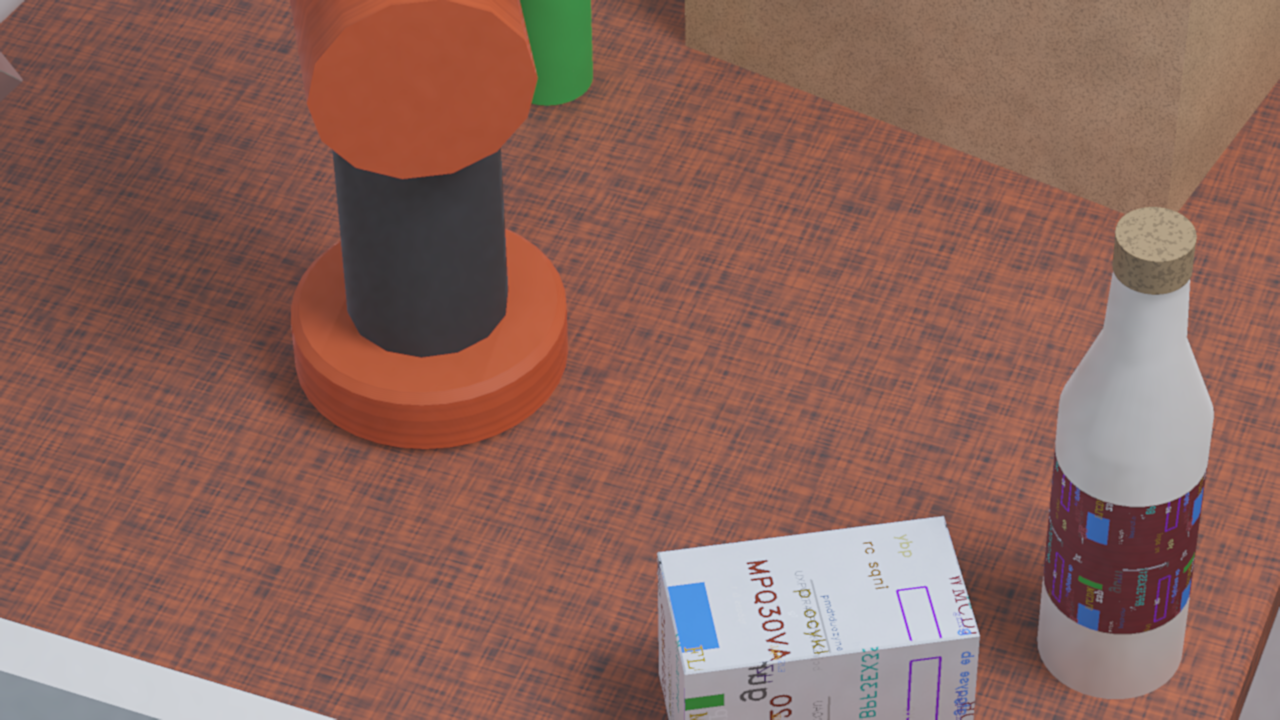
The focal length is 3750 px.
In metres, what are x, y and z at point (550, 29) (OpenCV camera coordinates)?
(-0.042, -0.156, 1.775)

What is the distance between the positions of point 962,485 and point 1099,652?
0.132 m

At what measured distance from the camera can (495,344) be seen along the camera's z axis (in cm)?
164.2

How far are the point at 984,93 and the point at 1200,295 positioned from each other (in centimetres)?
14.0

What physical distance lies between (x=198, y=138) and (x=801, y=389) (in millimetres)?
332

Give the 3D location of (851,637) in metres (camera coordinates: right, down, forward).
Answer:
(0.083, 0.108, 1.463)

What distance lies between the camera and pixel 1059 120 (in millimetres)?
1734

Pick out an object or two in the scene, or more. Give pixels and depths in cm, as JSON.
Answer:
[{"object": "box", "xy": [819, 627], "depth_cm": 146.7}]

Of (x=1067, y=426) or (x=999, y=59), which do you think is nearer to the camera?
(x=1067, y=426)

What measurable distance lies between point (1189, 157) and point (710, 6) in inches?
9.71

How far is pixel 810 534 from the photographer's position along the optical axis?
1.503 m

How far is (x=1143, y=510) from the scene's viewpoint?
1.459 m

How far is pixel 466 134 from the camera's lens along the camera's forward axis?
153.1 cm

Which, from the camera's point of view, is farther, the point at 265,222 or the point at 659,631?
the point at 265,222

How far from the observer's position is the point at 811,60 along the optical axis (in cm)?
179.9

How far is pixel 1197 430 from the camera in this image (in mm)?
1445

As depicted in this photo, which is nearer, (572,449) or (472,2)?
(472,2)

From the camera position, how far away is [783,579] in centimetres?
148.6
